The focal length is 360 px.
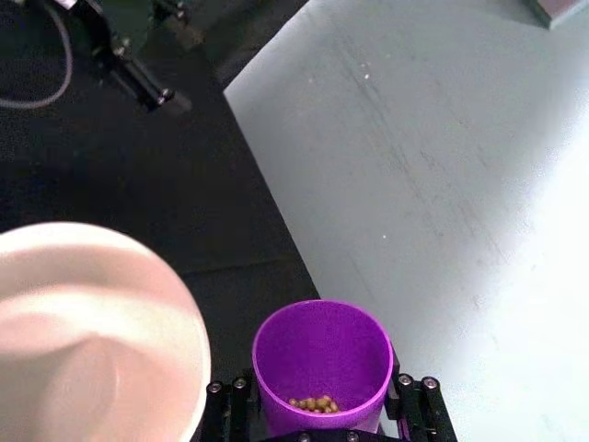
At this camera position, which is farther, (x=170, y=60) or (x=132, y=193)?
(x=170, y=60)

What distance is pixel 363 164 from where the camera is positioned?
2.572 feet

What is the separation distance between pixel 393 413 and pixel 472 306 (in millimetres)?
617

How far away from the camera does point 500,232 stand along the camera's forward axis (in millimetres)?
650

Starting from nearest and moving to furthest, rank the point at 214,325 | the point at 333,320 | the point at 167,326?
the point at 333,320
the point at 167,326
the point at 214,325

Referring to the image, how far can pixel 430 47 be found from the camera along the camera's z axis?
28.20 inches

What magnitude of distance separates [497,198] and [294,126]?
1.537ft

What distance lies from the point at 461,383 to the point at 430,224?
12.14 inches

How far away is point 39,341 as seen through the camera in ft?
0.690

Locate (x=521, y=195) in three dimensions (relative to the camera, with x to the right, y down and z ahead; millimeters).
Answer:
(401, -46, 633)

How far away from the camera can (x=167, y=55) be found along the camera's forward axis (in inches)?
20.70

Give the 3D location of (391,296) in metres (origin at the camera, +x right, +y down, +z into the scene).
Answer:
(0.203, 0.157, 0.752)

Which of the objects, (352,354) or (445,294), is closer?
(352,354)

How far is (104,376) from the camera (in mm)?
230

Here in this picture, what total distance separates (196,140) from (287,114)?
0.453 metres

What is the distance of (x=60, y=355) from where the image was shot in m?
0.216

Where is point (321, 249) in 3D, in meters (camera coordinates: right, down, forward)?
(0.064, 0.063, 0.834)

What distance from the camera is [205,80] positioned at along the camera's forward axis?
57.9 cm

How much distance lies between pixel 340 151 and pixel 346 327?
685 mm

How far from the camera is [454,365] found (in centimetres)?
69.0

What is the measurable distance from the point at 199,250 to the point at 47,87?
20.4 centimetres

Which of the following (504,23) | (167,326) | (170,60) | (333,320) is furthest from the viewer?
(504,23)

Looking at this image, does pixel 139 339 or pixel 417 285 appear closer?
pixel 139 339
